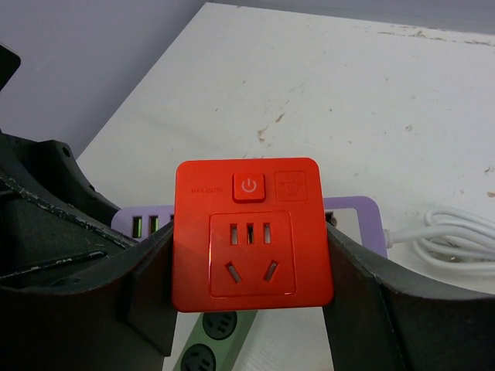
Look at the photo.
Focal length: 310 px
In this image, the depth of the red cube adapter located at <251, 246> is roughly 4.4in.
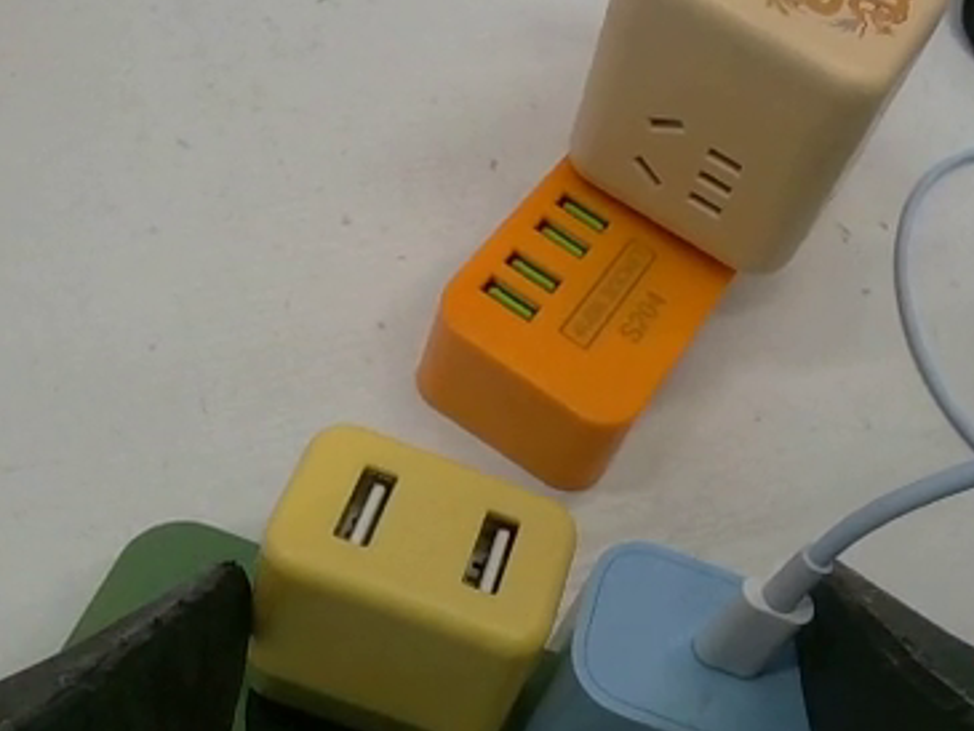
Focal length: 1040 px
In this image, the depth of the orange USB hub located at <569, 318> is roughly 8.7in.
